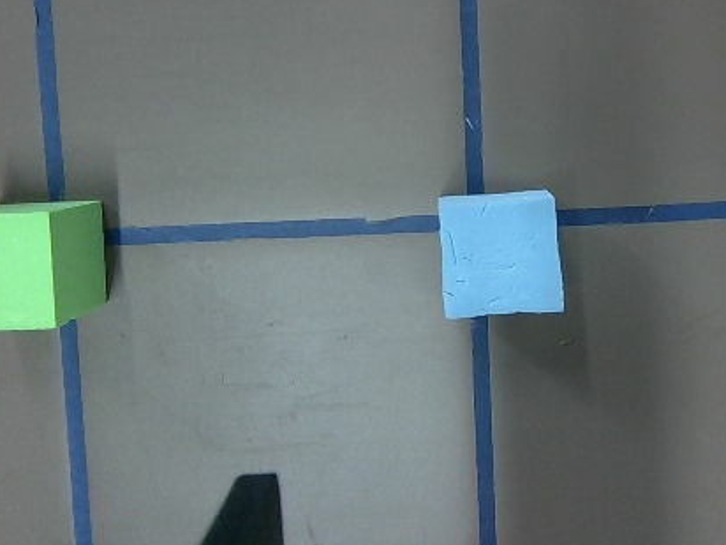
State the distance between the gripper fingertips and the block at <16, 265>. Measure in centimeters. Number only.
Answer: 35
